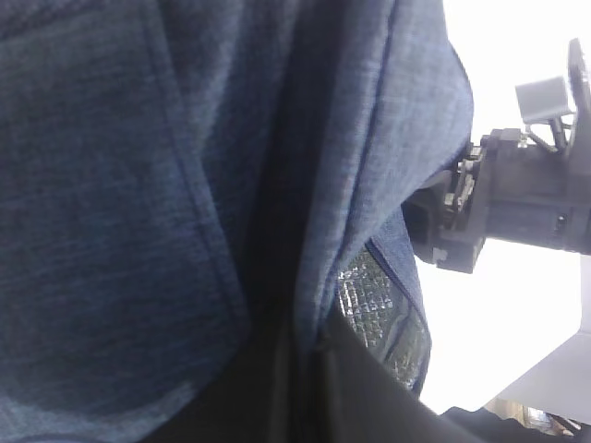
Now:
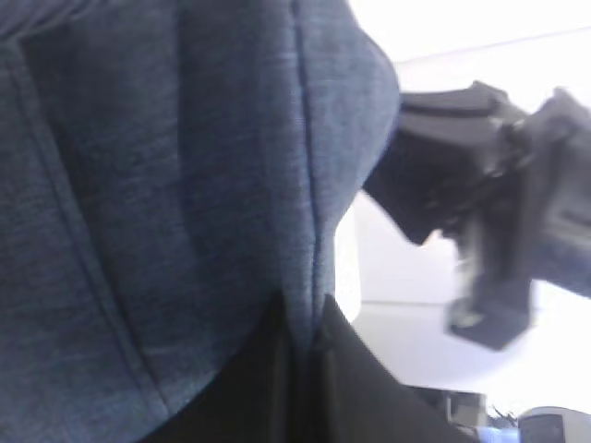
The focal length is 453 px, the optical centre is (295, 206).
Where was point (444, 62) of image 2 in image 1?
out of view
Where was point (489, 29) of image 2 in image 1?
out of view
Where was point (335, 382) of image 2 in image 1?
on the gripper
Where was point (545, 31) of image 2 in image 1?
out of view
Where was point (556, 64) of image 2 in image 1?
out of view
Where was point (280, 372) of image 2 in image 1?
on the gripper
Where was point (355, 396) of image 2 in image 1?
on the gripper
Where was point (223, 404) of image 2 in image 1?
on the gripper
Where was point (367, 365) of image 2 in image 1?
on the gripper
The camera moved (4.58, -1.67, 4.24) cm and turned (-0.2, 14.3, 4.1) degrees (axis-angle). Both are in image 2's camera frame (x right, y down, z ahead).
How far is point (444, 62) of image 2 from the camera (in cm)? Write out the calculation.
Same point in image 1: out of view, so can't triangulate
Estimated depth ≈ 80.1 cm
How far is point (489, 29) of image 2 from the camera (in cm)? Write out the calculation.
Same point in image 1: out of view, so can't triangulate
Estimated depth ≈ 75.6 cm
